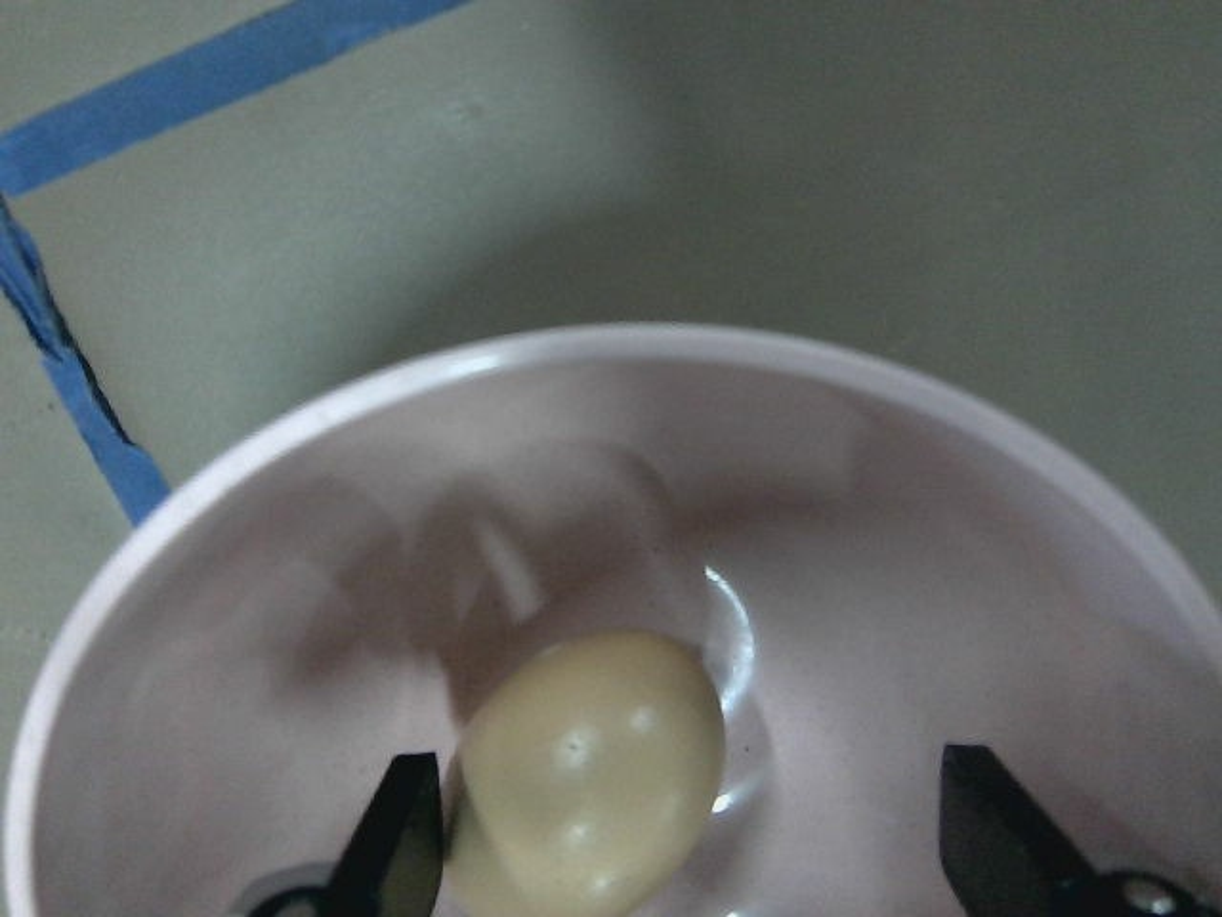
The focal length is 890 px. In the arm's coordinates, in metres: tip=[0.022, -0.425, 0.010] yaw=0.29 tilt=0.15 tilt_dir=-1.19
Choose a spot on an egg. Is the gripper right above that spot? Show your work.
Egg: at (587, 768)
Going straight down, the gripper lands at: (684, 779)
Offset right in the picture ≈ -0.017 m
Offset up in the picture ≈ 0.014 m
Picture right, in the arm's axes = (cos(yaw), sin(yaw)) = (cos(0.29), sin(0.29)) = (0.958, 0.286)
Picture up, in the arm's axes = (-sin(yaw), cos(yaw)) = (-0.286, 0.958)
Move = offset right × picture right + offset up × picture up = -0.017 × (0.958, 0.286) + 0.014 × (-0.286, 0.958) = (-0.020, 0.009) m
New position = tip + move = (0.022, -0.425) + (-0.020, 0.009) = (0.002, -0.416) m
Length of the move = √((-0.020)² + 0.009²) = 0.022 m
Lined up (within 0.02 m)? 0.022 ≥ 0.02, so no
